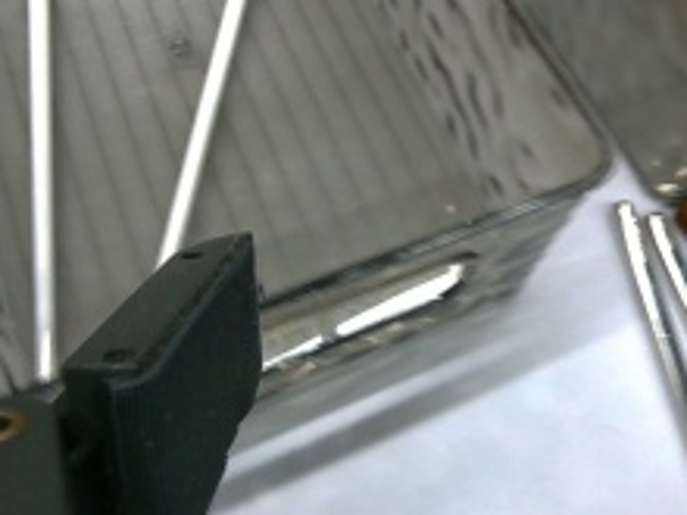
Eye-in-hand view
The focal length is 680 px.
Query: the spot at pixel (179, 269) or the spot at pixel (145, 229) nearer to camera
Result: spot at pixel (179, 269)
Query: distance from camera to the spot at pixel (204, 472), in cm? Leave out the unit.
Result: 8.2
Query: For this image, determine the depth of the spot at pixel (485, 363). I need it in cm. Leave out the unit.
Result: 20.4
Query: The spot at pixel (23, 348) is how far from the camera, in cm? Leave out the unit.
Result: 20.6
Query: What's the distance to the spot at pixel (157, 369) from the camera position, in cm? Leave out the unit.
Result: 7.0
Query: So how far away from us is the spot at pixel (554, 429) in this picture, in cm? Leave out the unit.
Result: 19.6
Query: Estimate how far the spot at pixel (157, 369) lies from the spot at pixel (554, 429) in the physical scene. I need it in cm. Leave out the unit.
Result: 15.5
